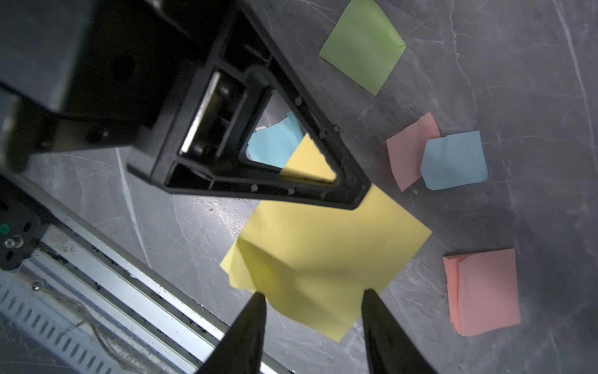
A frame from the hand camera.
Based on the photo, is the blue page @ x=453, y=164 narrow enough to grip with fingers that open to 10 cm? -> Yes
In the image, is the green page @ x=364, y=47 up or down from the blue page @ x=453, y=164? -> Up
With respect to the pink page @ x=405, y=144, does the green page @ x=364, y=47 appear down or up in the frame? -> Up
